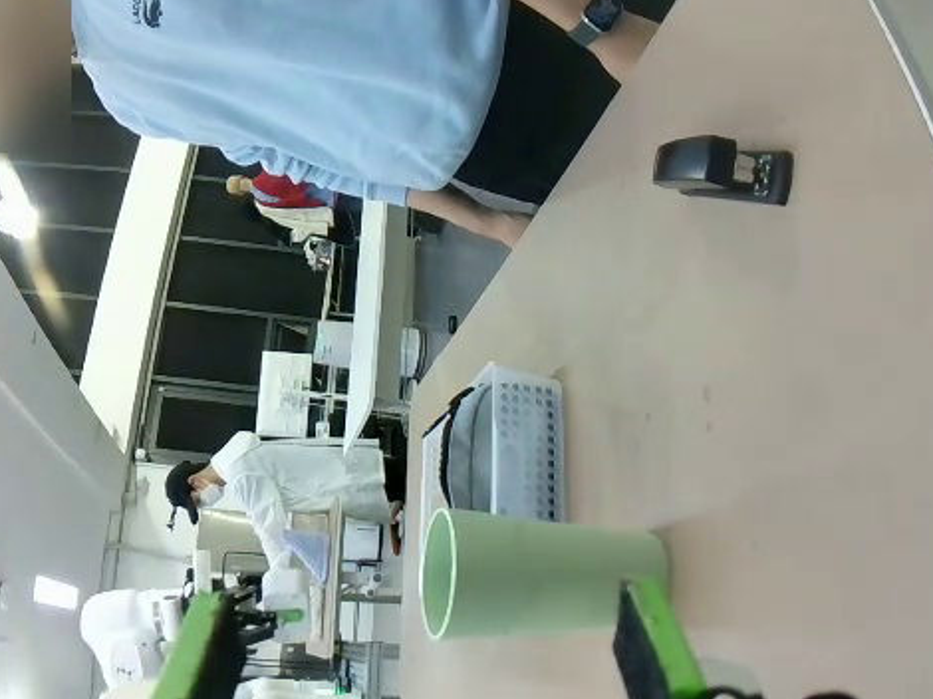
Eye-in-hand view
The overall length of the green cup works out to 171mm.
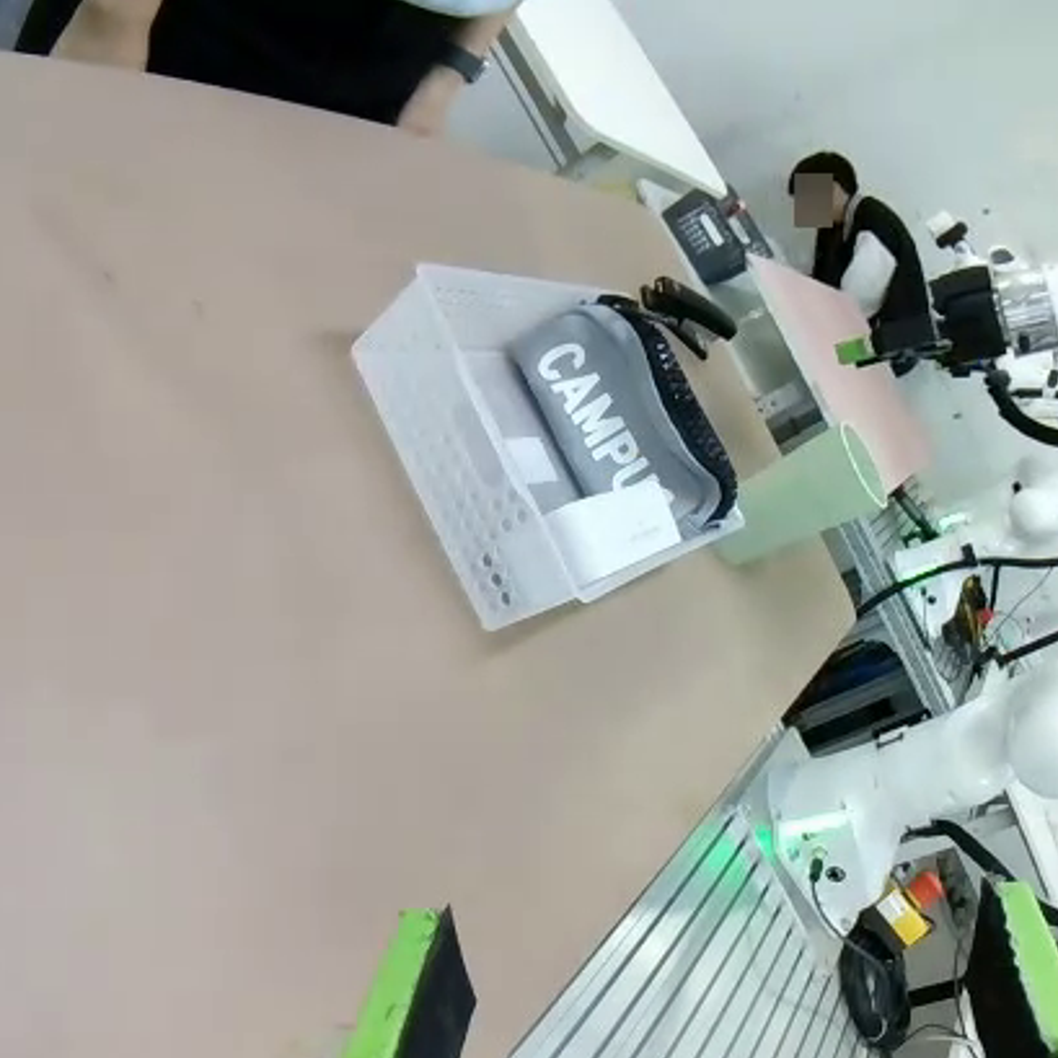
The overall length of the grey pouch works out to 186mm.
